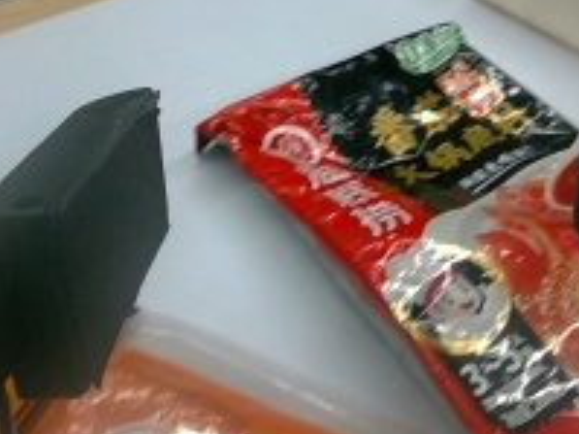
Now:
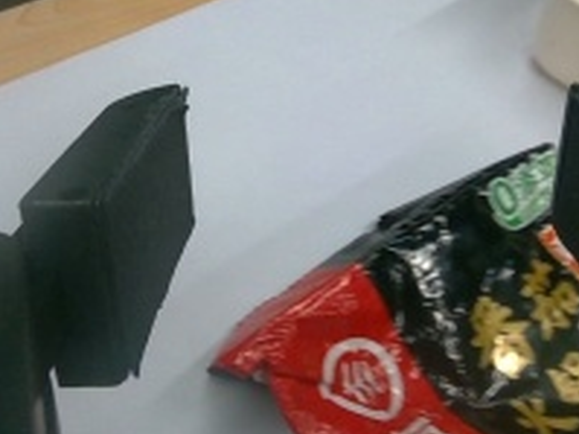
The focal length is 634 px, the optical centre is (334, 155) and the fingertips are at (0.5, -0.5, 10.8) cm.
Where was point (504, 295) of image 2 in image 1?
[400, 107]
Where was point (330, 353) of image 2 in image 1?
[270, 132]
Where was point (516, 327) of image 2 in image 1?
[406, 127]
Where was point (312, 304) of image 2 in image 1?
[259, 99]
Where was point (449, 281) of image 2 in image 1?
[359, 97]
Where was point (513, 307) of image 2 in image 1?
[406, 115]
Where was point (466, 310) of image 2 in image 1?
[370, 114]
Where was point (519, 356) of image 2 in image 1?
[405, 143]
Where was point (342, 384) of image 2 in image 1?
[278, 148]
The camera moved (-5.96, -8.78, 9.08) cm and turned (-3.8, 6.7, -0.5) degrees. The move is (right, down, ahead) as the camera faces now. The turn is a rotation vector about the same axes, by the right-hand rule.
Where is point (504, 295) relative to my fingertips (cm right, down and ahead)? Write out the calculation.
Match in image 1: (400, 107)
Lens distortion: small
Without the rotation = (400, 107) rotated by (3.8, -6.7, 0.5) degrees = (326, 65)
Parallax in y = 65 - 295 = -230 px
Pixels from centre = 65 - 155 = -90 px
Depth = (focal length · move down - pixels from centre · move ahead) / parallax = (634 · (-8.78) - (-90) · 9.08) / (-230) = (-5566.52 - (-817.2)) / (-230) = -4749.32 / (-230) = 20.6 cm
Right of the camera = (x - centre x) · depth / focal length = (504 - 334) · 20.6 / 634 = 5.5 cm
Down from the camera = (y - centre y) · depth / focal length = (295 - 155) · 20.6 / 634 = 4.5 cm
From the fingertips = (right, down, depth) - fingertips = (5.5, 4.5, 20.6) - (0.5, -0.5, 10.8) = (5.0, 5.0, 9.8) cm
Is that point where the fingertips would close? no
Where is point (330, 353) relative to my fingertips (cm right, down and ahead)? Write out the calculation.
Match in image 1: (270, 132)
Lens distortion: small
Without the rotation = (270, 132) rotated by (3.8, -6.7, 0.5) degrees = (194, 88)
Parallax in y = 88 - 353 = -265 px
Pixels from centre = 88 - 155 = -67 px
Depth = (focal length · move down - pixels from centre · move ahead) / parallax = (634 · (-8.78) - (-67) · 9.08) / (-265) = (-5566.52 - (-608.36)) / (-265) = -4958.16 / (-265) = 18.7 cm
Right of the camera = (x - centre x) · depth / focal length = (330 - 334) · 18.7 / 634 = -0.1 cm
Down from the camera = (y - centre y) · depth / focal length = (353 - 155) · 18.7 / 634 = 5.8 cm
From the fingertips = (right, down, depth) - fingertips = (-0.1, 5.8, 18.7) - (0.5, -0.5, 10.8) = (-0.6, 6.3, 7.9) cm
Is that point where the fingertips would close? no
